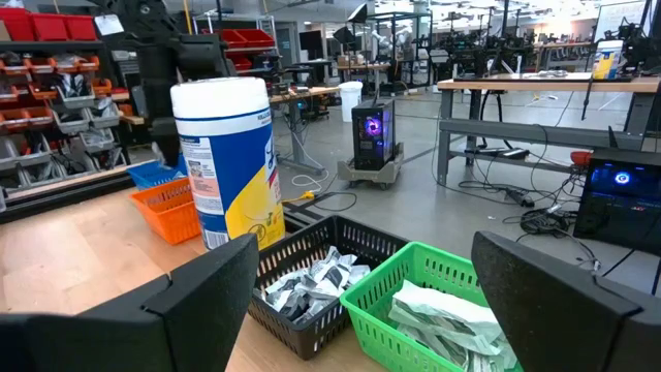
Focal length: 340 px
Q: Could you estimate how far the spot at <510, 111> is from the camera?
Options: 6.05m | 3.12m | 11.75m | 22.83m
A: 3.12m
Q: Report the point-to-point distance between the spot at <540, 162> and the spot at <253, 153>.
Options: 1.39m | 2.66m | 5.09m | 9.74m
A: 2.66m
Q: From the camera's point of view, which is nearer: the spot at <253, 153> or the spot at <247, 267>?
Options: the spot at <247, 267> | the spot at <253, 153>
A: the spot at <247, 267>
